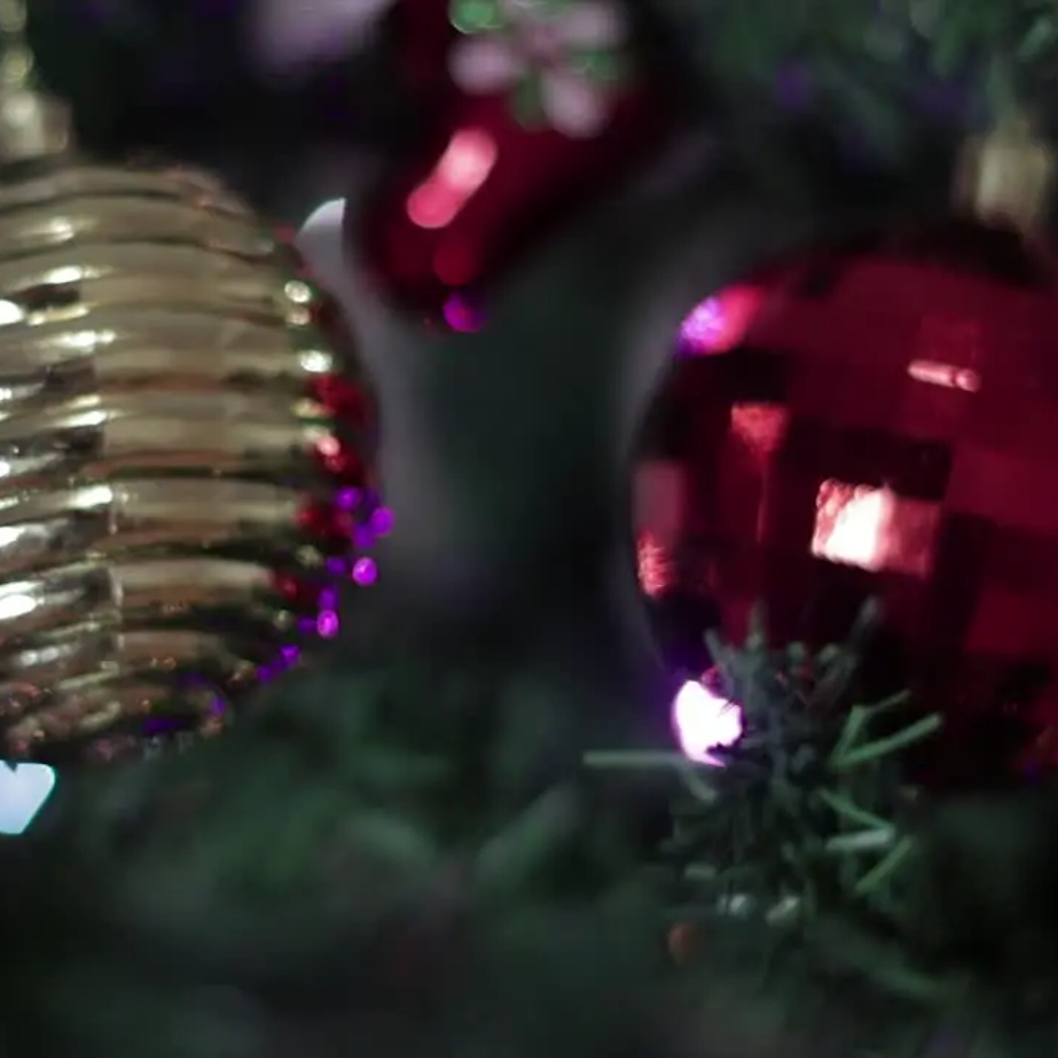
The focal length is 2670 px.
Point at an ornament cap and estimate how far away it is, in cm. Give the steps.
Position in the image: (1008, 175)
Edge pixels: (998, 225), (1021, 118)
Size in the image = sqrt((1021 - 998)**2 + (225 - 118)**2) = 109 px
Physical size ~ 1.2 cm
Depth = focal length * physical size / size in the image = 2670 * 1.2 / 109 = 29.4 cm
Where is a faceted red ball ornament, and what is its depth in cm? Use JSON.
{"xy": [933, 484], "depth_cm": 27.2}
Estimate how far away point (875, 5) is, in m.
0.30
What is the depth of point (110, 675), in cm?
27.2
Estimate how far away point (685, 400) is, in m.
0.29
